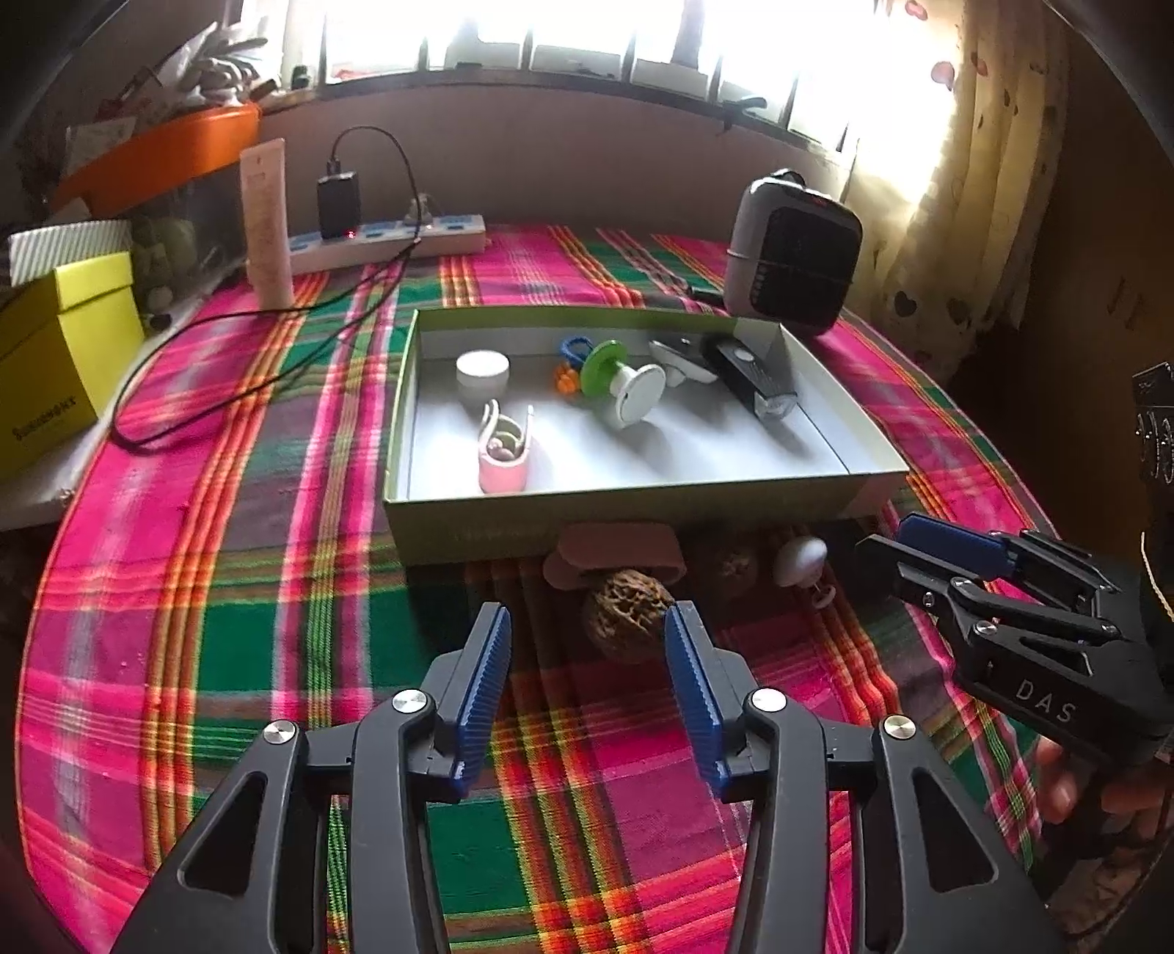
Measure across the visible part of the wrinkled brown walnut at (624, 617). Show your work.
True size ≈ 2.9 cm
Edge pixels: (614, 660), (637, 570)
Size in pixels = sqrt((637 - 614)^2 + (660 - 570)^2) = 93 px
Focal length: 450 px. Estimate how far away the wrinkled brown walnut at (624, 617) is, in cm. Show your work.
Depth = focal length * true size / size in pixels = 450 * 2.9 / 93 = 14.0 cm
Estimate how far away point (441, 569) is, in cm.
15.9
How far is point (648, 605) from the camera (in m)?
0.134
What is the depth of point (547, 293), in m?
0.328
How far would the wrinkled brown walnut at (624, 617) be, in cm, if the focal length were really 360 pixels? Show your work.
Depth = focal length * true size / size in pixels = 360 * 2.9 / 93 = 11.2 cm
